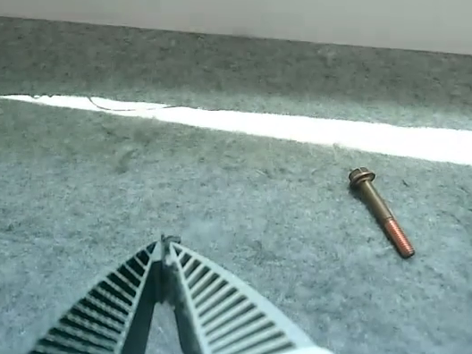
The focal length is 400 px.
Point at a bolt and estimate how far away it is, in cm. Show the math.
Location: (383, 212)
Opposite edges: (354, 170), (414, 251)
Size in the image = √((414 − 354)² + (251 − 170)²) = 101 px
Actual size ≈ 7.2 cm
Depth = focal length × actual size / size in the image = 400 × 7.2 / 101 = 28.5 cm
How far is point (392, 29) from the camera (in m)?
0.452
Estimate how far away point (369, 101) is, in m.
0.399
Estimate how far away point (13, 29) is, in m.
0.457
